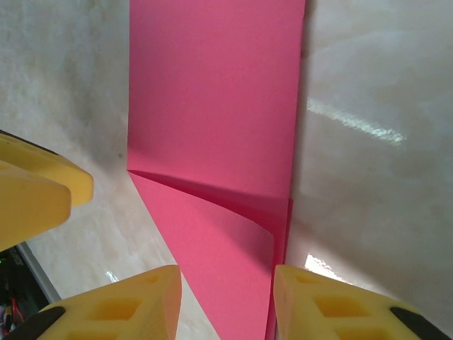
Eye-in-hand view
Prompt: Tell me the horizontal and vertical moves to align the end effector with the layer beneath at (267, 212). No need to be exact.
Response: Move 0.02 metres to the right and 0.00 metres up.

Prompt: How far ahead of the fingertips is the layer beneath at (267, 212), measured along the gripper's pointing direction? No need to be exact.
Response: About 0.03 metres, forward only.

